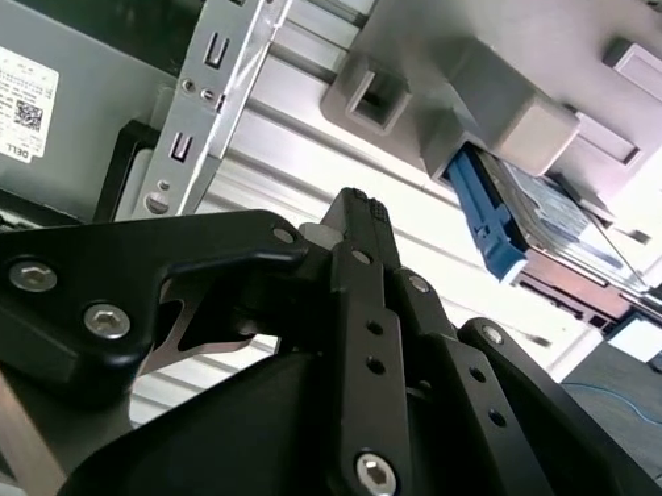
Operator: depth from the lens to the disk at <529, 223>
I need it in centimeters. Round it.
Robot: about 25 cm
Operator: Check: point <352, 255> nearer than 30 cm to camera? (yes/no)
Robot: yes
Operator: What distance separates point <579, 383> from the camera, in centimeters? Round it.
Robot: about 161 cm
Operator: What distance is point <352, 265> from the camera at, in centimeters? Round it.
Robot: about 12 cm
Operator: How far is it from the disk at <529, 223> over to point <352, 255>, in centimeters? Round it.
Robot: about 16 cm
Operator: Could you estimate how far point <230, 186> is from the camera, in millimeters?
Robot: about 387 mm
